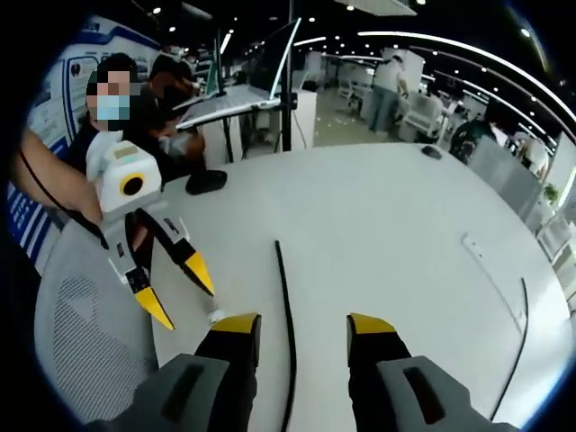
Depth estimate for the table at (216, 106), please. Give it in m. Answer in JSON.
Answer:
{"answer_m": 0.417}
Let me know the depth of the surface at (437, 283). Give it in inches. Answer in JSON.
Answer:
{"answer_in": 9.3}
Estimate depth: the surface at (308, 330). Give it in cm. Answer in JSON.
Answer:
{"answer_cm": 20.1}
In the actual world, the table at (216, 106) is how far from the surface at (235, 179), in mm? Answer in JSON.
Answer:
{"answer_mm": 233}
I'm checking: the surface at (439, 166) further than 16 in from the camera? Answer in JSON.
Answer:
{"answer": true}
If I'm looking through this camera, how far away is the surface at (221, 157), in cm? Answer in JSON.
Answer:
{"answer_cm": 157.4}
